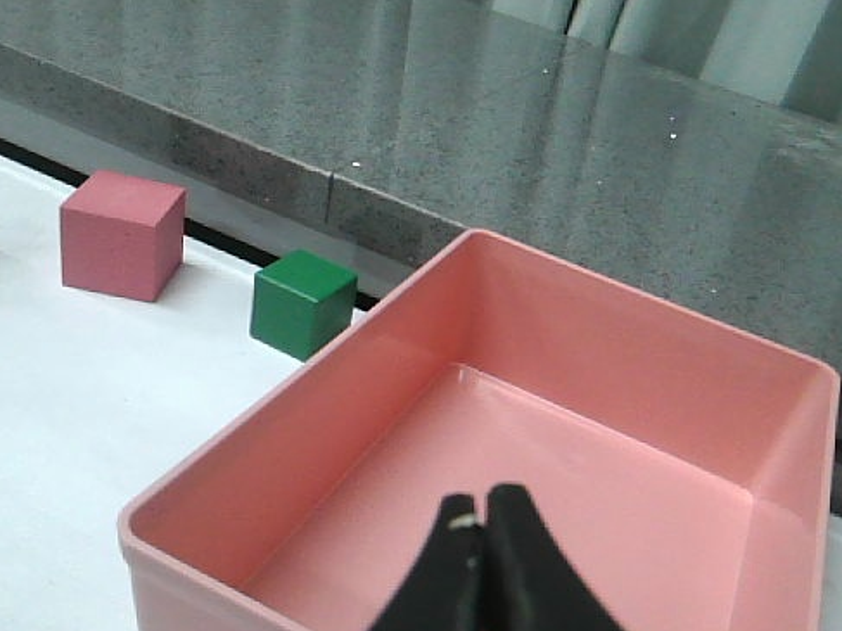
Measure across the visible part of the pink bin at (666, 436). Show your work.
Actual span ≈ 29.5 cm
Edges: (151, 489), (827, 495)
Apparent span = √((827 − 151)² + (495 − 489)²) = 676 px
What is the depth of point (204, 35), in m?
0.76
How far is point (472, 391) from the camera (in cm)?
56.1
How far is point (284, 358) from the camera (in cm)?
55.6
